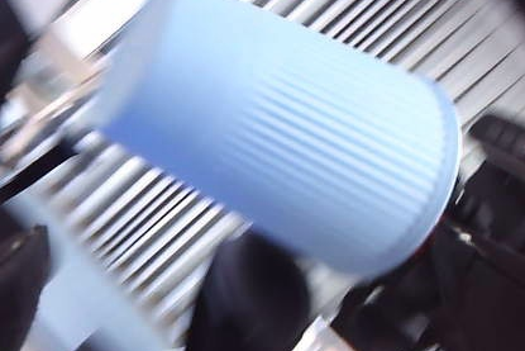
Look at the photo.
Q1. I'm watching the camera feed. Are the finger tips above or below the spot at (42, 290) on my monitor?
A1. above

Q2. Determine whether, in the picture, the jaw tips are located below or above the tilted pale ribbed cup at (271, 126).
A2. below

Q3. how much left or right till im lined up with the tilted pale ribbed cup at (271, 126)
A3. 9mm to the right

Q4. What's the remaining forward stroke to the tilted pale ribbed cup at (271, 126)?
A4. approximately 56mm

